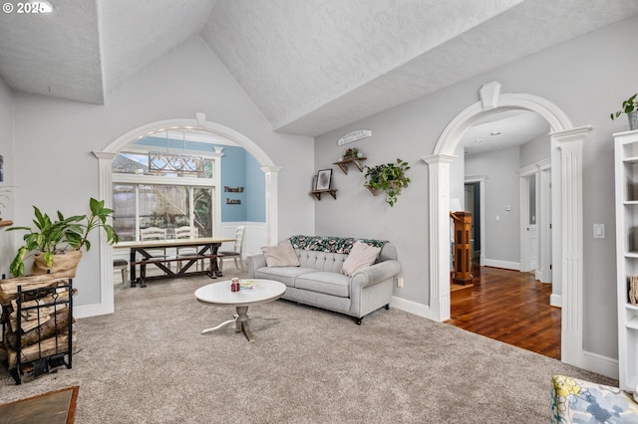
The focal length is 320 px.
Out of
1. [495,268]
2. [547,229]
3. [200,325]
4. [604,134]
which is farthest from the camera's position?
[495,268]

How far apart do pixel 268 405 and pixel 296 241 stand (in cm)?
314

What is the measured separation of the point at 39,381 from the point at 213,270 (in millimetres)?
3787

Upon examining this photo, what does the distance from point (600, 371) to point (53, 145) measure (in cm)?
569

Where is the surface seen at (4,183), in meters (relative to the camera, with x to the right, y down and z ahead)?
(-3.18, -0.29, 3.29)

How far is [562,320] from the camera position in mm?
2674

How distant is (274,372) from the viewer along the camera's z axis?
98.1 inches

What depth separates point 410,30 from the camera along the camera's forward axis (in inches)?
109

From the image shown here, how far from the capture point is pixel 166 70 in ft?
14.4

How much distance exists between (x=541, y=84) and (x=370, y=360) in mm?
2760

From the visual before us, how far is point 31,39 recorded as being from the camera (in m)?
2.43

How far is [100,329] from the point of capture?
3422mm

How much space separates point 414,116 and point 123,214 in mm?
6412

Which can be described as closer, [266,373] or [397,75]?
[266,373]

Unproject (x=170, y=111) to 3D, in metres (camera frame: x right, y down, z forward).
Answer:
(-2.01, -1.36, 4.40)

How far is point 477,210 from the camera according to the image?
27.2ft

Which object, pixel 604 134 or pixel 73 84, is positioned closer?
pixel 604 134

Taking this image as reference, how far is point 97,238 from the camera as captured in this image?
12.9 feet

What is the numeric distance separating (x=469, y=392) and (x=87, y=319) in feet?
13.1

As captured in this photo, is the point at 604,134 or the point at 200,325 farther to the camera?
the point at 200,325

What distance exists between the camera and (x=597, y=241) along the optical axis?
2.49 meters

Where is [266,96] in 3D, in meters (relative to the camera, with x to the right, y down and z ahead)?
(-0.77, -1.70, 4.75)

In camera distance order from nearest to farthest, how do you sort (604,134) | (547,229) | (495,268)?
(604,134)
(547,229)
(495,268)
